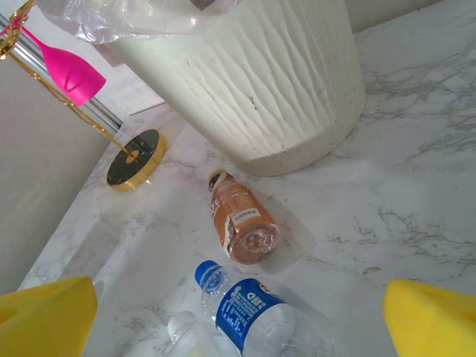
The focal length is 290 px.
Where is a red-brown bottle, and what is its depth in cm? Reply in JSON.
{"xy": [242, 224], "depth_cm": 28.4}
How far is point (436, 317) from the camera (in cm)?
7.0
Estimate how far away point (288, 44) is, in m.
0.252
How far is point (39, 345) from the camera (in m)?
0.069
